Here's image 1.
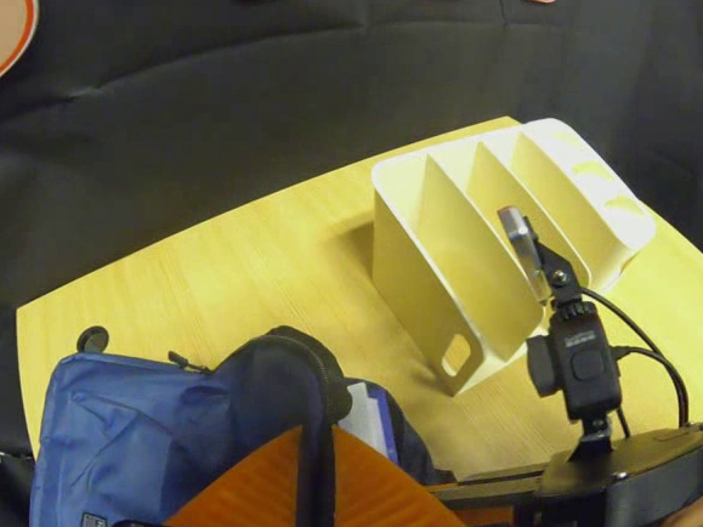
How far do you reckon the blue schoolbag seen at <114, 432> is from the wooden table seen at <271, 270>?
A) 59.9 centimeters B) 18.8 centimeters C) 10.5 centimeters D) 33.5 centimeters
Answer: D
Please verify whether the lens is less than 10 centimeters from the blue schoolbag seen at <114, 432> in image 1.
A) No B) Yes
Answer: A
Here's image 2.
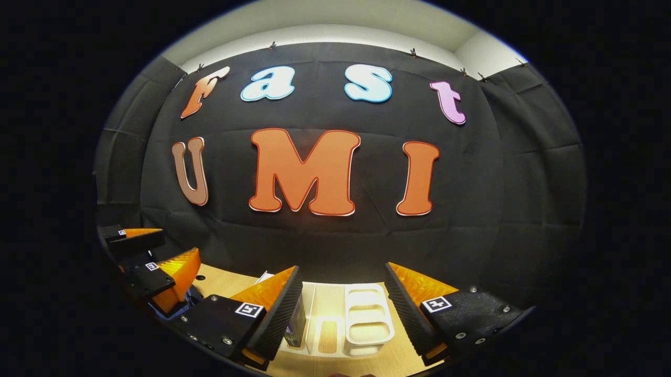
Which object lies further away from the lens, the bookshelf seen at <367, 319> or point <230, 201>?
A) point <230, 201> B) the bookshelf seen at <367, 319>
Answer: A
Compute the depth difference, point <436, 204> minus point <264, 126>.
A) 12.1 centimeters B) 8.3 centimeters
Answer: B
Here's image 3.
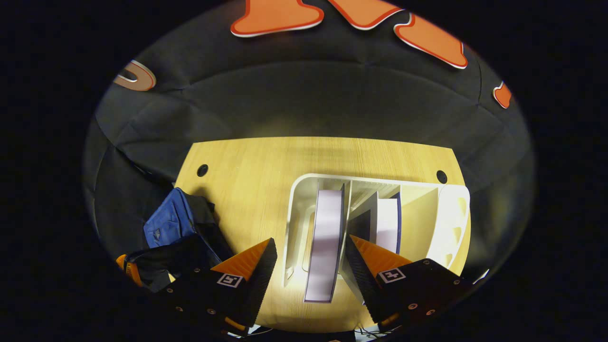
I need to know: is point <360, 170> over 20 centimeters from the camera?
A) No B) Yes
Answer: B
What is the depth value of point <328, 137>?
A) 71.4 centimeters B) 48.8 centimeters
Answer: B
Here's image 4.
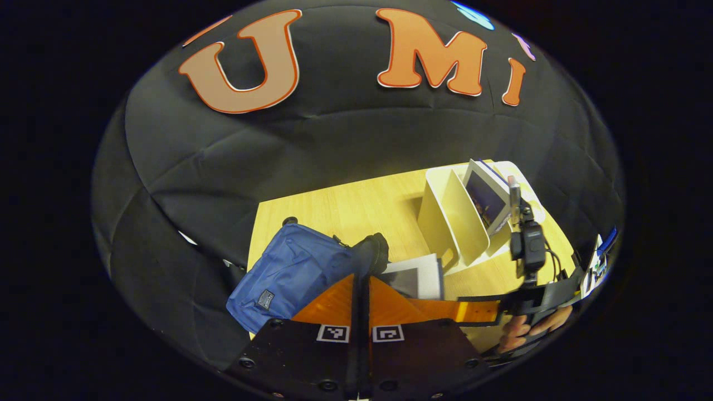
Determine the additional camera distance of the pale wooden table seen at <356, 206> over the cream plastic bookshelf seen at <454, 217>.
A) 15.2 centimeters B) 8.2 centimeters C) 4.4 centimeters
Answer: A
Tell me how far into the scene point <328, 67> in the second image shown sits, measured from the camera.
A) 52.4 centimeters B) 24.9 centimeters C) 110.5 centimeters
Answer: A
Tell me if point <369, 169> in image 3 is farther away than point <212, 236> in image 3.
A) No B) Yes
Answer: B
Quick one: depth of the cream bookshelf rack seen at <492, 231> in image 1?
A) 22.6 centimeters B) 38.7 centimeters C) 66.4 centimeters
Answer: B
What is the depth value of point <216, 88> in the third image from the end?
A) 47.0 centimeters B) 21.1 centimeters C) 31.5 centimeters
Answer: A
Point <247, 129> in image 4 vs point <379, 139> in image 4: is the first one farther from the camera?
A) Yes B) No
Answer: B
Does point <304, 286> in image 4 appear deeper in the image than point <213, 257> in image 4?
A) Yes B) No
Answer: B
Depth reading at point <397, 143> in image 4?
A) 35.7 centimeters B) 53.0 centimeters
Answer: B
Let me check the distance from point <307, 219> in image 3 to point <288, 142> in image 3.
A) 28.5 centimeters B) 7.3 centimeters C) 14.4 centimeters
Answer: A
